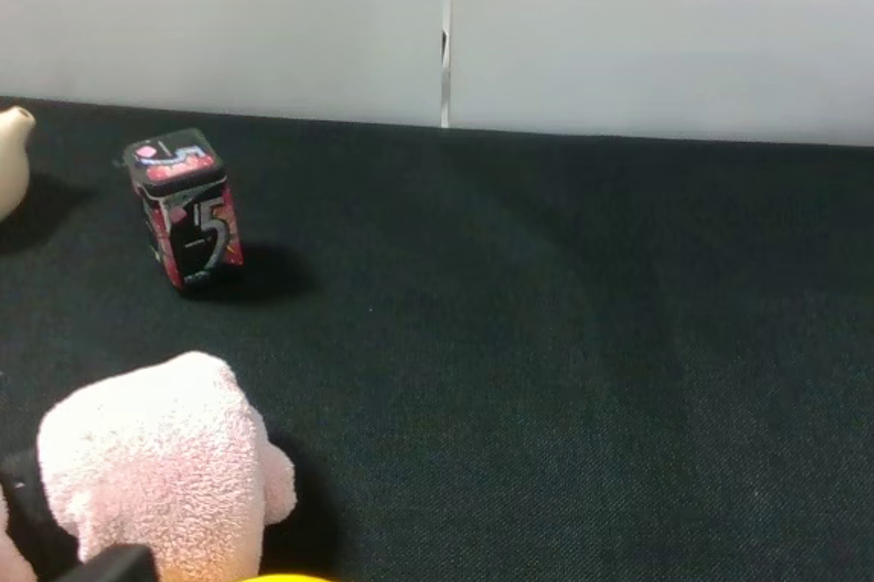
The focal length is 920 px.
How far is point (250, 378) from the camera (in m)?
0.489
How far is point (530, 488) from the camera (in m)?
0.453
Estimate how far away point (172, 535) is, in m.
0.365
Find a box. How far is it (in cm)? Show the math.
Position in the image: (177, 174)
Edges: (165, 136), (211, 281)
Apparent size = sqrt((211 - 165)**2 + (281 - 136)**2) = 152 px
Actual size ~ 8.2 cm
Distance = focal length * actual size / apparent size = 920 * 8.2 / 152 = 49.6 cm
